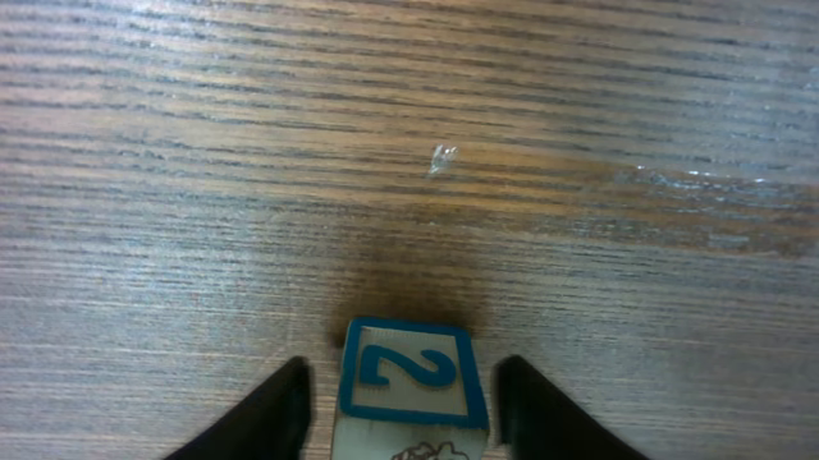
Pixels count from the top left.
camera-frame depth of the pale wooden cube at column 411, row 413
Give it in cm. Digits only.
7.9
